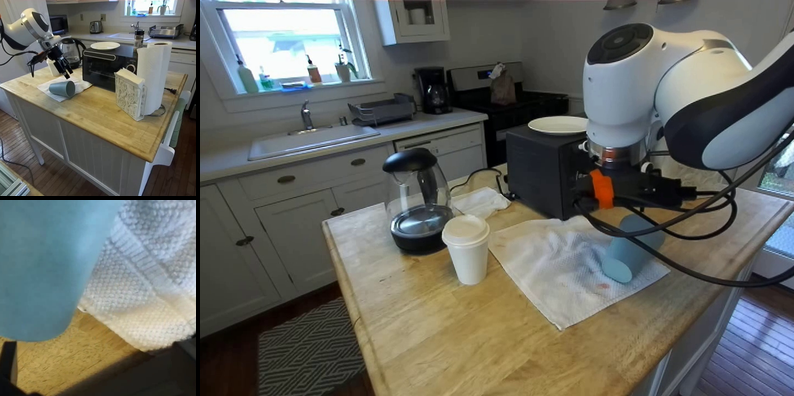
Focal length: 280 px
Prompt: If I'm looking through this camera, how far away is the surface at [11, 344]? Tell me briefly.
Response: I'd say 14.2 centimeters.

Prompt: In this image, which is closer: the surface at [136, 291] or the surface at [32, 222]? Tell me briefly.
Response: It looks like the surface at [32, 222] is nearer.

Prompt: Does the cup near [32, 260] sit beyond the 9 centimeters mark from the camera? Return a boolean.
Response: True

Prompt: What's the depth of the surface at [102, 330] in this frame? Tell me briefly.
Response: It's roughly 30.8 centimeters from the lens.

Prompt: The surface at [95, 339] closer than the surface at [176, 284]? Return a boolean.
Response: False

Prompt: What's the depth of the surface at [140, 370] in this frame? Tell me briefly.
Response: Estimated at 30.2 centimeters.

